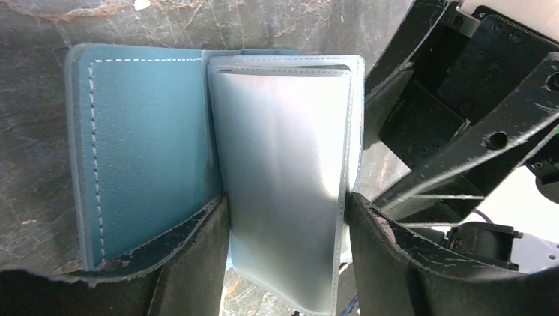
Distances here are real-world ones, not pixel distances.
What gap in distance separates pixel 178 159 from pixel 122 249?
1.40 inches

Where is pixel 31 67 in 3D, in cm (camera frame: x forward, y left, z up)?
(9.7, 7.2, 2.6)

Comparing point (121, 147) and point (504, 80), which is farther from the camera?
point (504, 80)

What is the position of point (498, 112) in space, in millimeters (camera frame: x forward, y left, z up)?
(145, -102, 21)

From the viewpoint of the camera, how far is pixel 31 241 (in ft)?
0.341

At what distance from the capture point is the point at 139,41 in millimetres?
121

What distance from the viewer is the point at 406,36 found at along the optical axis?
18.1 centimetres

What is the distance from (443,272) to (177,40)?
0.408 ft

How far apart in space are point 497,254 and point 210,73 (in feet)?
1.278

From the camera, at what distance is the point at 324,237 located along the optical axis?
0.423 feet

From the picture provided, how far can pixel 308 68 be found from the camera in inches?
4.74

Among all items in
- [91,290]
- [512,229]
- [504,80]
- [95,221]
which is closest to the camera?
[91,290]

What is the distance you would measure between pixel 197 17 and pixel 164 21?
16mm

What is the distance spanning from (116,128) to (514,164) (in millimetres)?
177

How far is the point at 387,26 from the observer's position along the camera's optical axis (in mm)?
316

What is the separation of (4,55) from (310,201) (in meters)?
0.104

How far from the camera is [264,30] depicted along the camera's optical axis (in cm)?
17.4

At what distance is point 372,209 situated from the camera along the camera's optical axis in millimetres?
119

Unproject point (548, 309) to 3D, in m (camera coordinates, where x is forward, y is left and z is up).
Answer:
(0.035, -0.031, -0.017)

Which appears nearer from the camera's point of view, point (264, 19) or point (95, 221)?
point (95, 221)

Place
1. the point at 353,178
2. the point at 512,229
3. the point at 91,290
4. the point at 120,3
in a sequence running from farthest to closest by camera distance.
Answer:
the point at 512,229 > the point at 353,178 > the point at 120,3 > the point at 91,290

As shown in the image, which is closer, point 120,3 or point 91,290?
point 91,290

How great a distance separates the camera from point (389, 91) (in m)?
0.187
